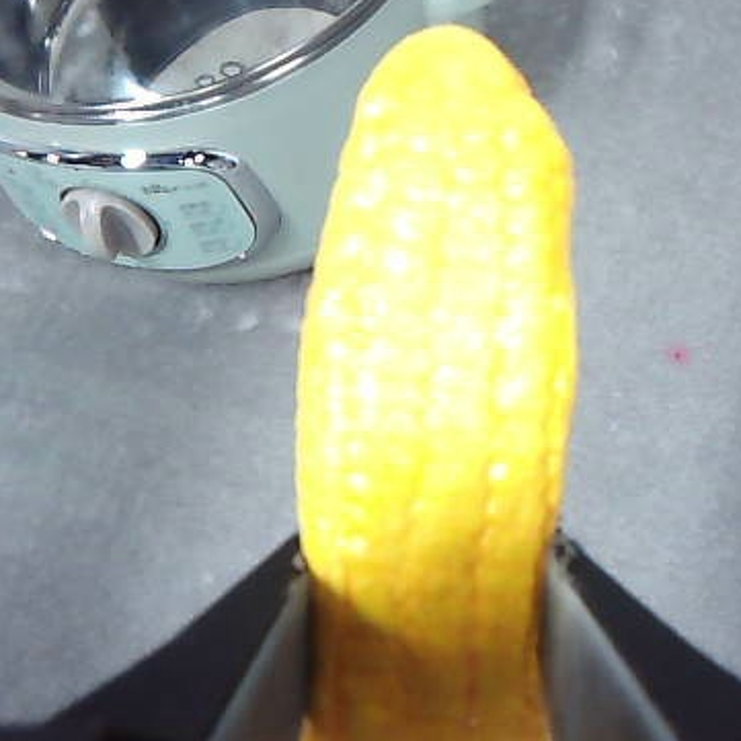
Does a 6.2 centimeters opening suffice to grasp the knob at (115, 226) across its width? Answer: Yes.
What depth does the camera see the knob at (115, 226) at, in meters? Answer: 0.370 meters.
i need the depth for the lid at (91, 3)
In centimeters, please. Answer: 47.7 centimeters.
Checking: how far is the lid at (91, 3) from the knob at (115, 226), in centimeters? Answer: 17.7 centimeters.
